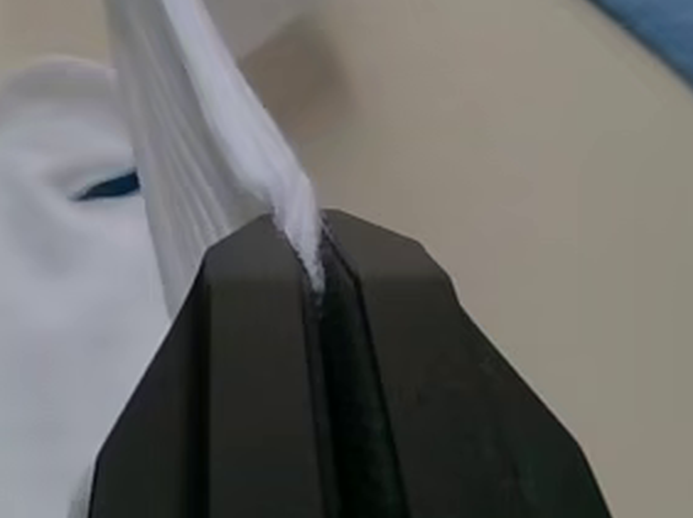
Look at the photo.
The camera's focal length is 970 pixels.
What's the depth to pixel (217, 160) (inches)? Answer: approx. 4.1 inches
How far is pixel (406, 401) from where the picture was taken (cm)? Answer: approx. 6.8 centimetres
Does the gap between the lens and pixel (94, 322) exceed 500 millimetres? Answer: no
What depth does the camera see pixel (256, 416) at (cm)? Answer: approx. 6.6 centimetres
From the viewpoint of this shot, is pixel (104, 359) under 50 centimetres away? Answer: yes
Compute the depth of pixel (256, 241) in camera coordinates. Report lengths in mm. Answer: approx. 84 millimetres
